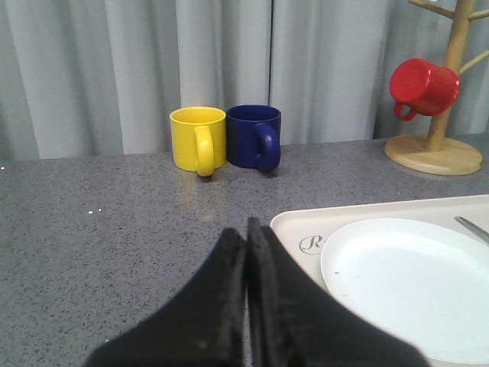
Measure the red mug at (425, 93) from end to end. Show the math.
Actual span ≈ 8.7 cm
Edges: (419, 58), (430, 115)
Span in the image = √((430 - 419)² + (115 - 58)²) = 58 px
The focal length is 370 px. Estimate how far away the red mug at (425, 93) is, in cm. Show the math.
Distance = focal length · actual span / span in the image = 370 · 8.7 / 58 = 55.5 cm
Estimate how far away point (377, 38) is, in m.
0.619
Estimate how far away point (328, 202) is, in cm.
50.5
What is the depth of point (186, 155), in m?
0.581
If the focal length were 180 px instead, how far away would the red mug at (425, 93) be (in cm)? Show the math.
Distance = focal length · actual span / span in the image = 180 · 8.7 / 58 = 27.0 cm
